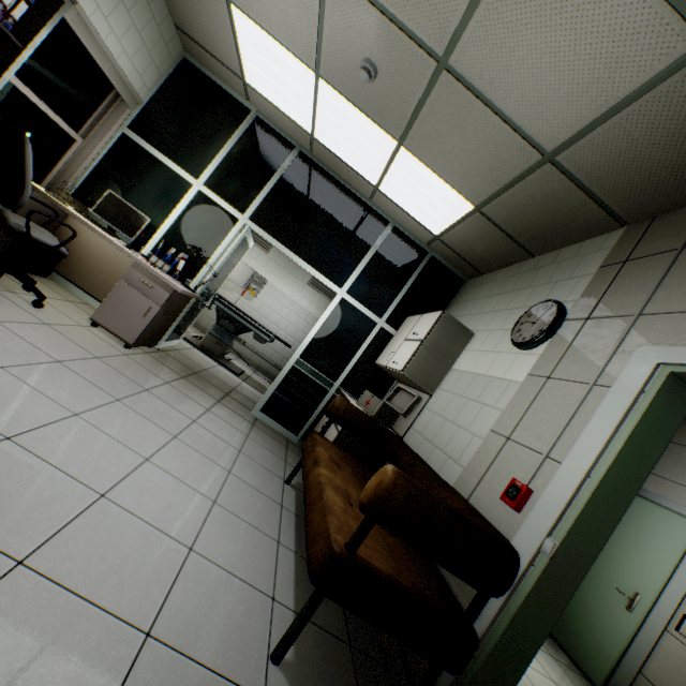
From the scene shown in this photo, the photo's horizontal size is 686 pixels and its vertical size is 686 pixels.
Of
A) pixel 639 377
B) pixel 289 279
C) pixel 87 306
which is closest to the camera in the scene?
pixel 639 377

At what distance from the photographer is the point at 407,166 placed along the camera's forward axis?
3.58 m

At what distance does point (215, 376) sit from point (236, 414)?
1.19 meters

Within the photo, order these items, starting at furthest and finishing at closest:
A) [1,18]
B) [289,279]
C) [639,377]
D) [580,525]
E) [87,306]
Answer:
[289,279]
[87,306]
[1,18]
[639,377]
[580,525]

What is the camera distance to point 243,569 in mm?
1831

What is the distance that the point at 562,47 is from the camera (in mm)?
1870

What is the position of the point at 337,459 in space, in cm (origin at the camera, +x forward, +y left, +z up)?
(286, 5, -97)

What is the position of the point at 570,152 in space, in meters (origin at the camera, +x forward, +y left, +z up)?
(2.35, -1.56, 1.31)

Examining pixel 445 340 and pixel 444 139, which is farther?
pixel 445 340

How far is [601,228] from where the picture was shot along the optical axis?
8.98 feet

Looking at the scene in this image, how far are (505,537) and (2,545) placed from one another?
215 centimetres

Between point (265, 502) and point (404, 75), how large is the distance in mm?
3462

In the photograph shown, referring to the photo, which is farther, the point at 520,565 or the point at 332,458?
the point at 332,458

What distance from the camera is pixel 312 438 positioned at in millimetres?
3008

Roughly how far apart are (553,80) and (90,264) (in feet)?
15.9

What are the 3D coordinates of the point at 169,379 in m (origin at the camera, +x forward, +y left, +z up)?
(3.70, 1.87, -0.40)

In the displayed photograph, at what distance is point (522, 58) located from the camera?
2035 mm

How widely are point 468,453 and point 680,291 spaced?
1.55 meters

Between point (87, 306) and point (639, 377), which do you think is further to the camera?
point (87, 306)

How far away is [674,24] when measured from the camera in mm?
1536

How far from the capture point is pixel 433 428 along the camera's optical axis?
3158 millimetres

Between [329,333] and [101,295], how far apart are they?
9.35 ft

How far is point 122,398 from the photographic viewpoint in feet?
8.73
